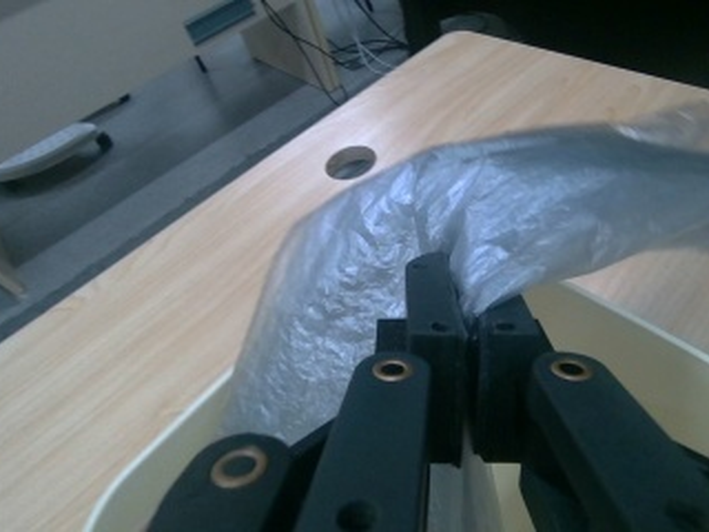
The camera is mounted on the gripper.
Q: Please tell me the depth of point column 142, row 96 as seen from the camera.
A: Approximately 80.4in
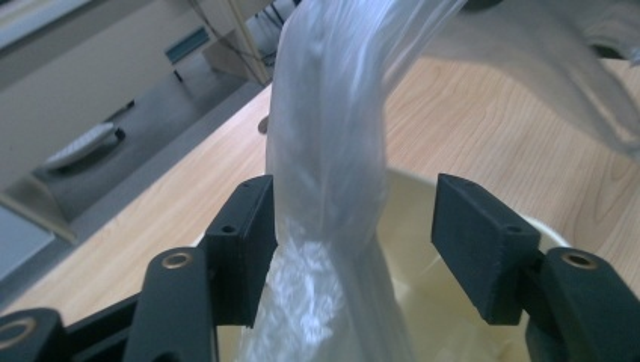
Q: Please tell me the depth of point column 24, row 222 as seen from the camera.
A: Approximately 47.5in
